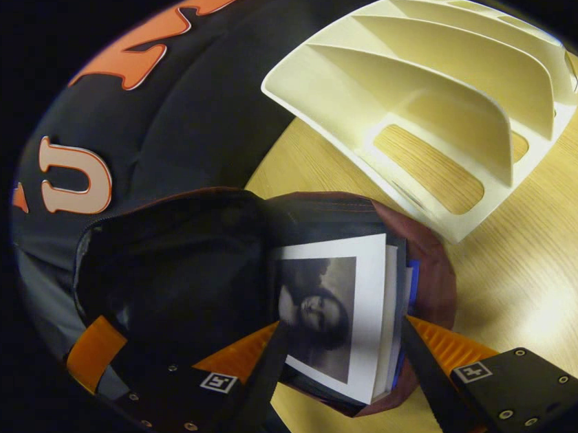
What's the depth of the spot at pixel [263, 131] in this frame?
About 50.3 cm from the camera.
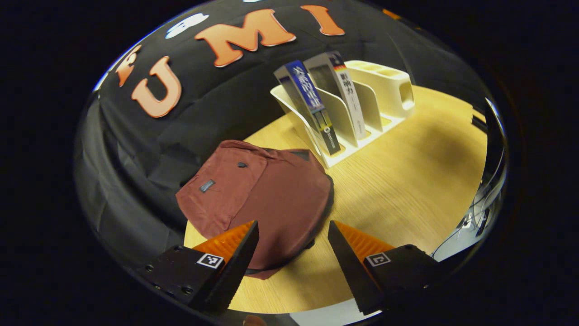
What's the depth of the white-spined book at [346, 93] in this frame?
About 23.4 cm from the camera.
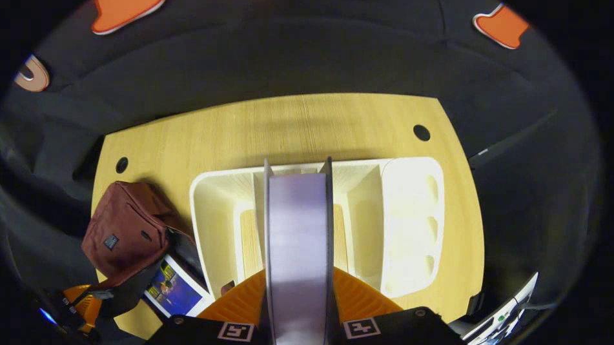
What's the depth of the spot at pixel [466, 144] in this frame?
About 66.0 cm from the camera.
